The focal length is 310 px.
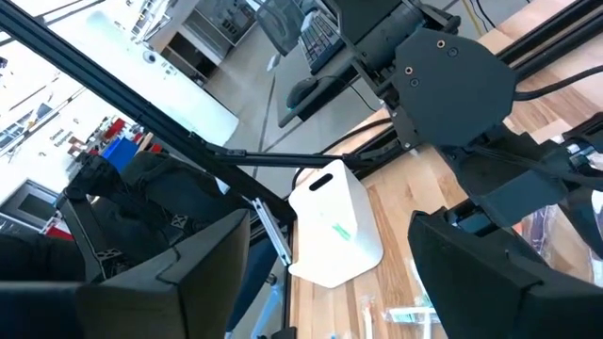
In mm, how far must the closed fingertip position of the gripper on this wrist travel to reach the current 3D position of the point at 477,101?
137

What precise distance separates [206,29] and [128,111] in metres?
4.912

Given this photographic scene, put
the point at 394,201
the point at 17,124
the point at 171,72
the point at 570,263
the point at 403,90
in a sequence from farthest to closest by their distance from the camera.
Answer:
the point at 17,124
the point at 171,72
the point at 394,201
the point at 570,263
the point at 403,90

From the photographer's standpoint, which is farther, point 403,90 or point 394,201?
point 394,201

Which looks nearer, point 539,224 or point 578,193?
point 578,193

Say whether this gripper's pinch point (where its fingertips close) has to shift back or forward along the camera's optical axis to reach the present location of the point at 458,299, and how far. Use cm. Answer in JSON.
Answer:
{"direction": "back", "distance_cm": 3.1}

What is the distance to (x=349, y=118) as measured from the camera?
239.3cm

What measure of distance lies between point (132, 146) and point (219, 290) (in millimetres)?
3765

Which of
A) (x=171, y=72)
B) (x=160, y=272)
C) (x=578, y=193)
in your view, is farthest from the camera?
(x=171, y=72)

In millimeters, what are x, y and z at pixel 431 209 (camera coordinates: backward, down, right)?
(-459, 58, 196)

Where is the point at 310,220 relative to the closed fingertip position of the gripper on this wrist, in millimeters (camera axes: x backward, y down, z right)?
(-489, 78, 7)

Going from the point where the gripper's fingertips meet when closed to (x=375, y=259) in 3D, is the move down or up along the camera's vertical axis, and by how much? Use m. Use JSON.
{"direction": "down", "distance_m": 0.116}

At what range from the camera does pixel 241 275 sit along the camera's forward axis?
97mm

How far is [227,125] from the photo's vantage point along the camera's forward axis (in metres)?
4.074

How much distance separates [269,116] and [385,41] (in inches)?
137.49

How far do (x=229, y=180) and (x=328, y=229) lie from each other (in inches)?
8.71

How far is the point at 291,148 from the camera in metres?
2.821

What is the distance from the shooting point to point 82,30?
3.303 meters

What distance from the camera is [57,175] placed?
4793 mm

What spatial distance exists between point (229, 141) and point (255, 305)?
267.6cm

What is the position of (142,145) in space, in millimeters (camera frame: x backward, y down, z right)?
(-3410, -291, -1783)

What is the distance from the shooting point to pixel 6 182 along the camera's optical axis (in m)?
4.394

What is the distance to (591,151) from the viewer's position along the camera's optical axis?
21.6 centimetres

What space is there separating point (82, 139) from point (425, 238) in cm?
610.2

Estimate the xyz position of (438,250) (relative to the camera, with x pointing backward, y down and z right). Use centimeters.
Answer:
(-8.7, 2.2, 3.9)

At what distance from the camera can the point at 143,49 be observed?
359.3 cm

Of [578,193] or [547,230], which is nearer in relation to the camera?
[578,193]
